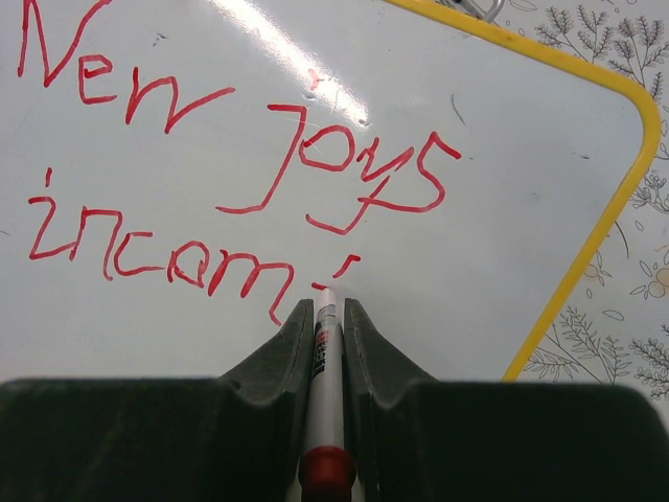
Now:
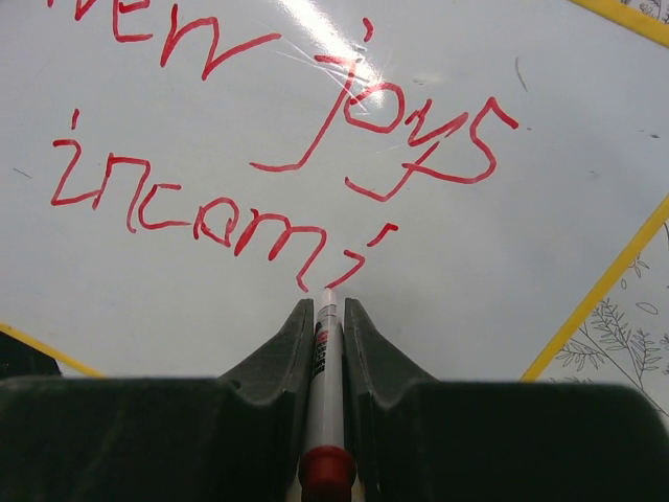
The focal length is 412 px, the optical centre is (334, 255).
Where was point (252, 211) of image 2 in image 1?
[221, 252]
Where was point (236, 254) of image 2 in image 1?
[210, 294]
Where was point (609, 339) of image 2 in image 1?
[581, 348]
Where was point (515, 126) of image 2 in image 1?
[458, 156]
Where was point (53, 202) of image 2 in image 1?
[32, 256]
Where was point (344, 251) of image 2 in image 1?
[312, 284]
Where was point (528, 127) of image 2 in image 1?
[470, 156]
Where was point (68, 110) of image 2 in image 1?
[41, 169]
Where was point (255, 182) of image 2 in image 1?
[222, 225]
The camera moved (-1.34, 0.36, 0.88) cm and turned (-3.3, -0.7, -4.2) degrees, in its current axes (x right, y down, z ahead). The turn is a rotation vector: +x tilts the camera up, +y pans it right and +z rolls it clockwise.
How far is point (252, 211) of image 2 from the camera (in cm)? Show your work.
Same point in image 1: (221, 252)
Lens distortion: small
Without the rotation = (221, 252) rotated by (3.3, 0.7, 4.2) degrees = (227, 220)
Parallax in x = 227 - 252 = -25 px
Pixels from centre = 227 - 334 = -107 px
Depth = (focal length · move right - pixels from centre · move ahead) / parallax = (412 · (-1.34) - (-107) · 0.88) / (-25) = (-552.08 - (-94.16)) / (-25) = -457.92 / (-25) = 18.3 cm
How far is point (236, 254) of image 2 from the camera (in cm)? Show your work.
Same point in image 1: (210, 294)
Lens distortion: small
Without the rotation = (210, 294) rotated by (3.3, 0.7, 4.2) degrees = (214, 261)
Parallax in x = 214 - 236 = -22 px
Pixels from centre = 214 - 334 = -120 px
Depth = (focal length · move right - pixels from centre · move ahead) / parallax = (412 · (-1.34) - (-120) · 0.88) / (-22) = (-552.08 - (-105.6)) / (-22) = -446.48 / (-22) = 20.3 cm
